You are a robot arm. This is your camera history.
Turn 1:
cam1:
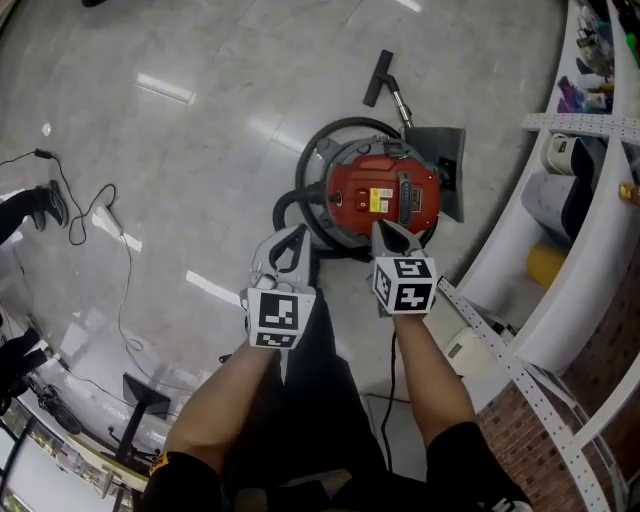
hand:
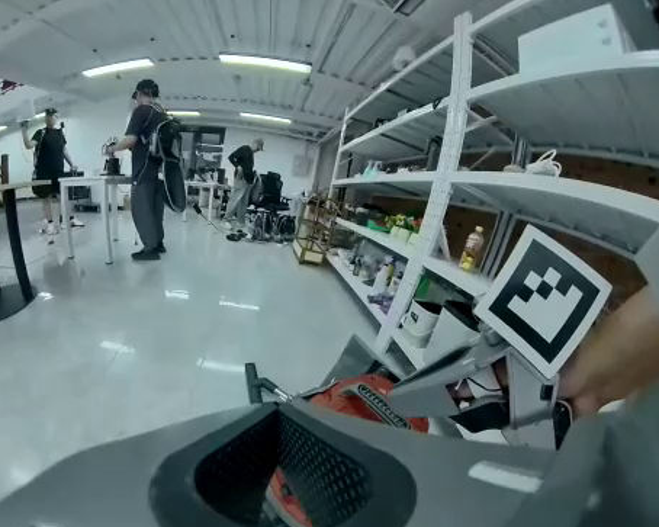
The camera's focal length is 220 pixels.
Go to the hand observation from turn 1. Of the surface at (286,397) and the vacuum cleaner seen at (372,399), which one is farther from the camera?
The surface at (286,397).
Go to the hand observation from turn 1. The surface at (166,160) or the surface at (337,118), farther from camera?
The surface at (337,118).
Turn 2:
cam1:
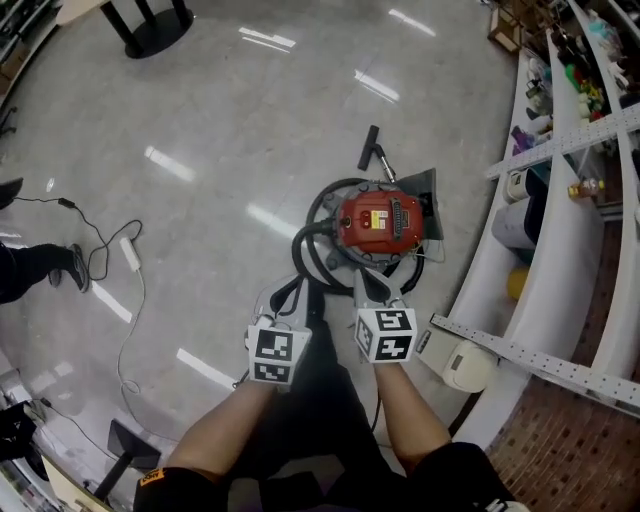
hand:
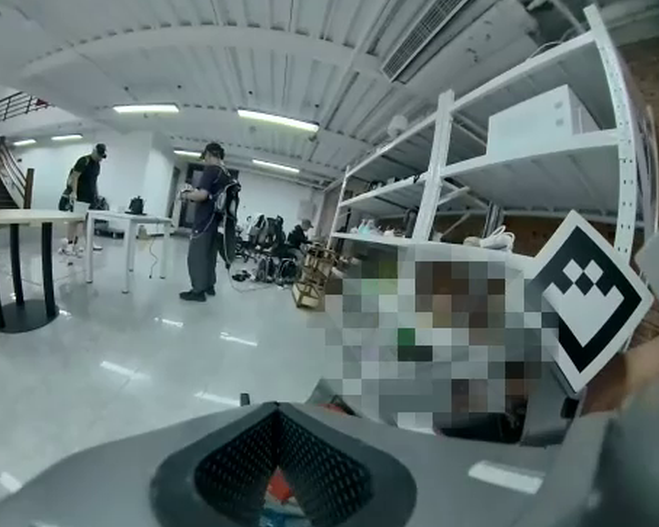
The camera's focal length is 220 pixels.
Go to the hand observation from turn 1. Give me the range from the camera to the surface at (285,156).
587.0 centimetres.
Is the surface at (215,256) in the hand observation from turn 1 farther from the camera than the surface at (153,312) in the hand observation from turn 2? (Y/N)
Y.
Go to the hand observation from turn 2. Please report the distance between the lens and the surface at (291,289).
351.0 centimetres.
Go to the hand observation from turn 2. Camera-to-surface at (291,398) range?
107.2 centimetres.
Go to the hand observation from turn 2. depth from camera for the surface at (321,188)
575.4 centimetres.
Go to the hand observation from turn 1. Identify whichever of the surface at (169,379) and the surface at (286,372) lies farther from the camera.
The surface at (286,372).
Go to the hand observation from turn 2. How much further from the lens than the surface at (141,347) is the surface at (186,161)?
424.8 centimetres.
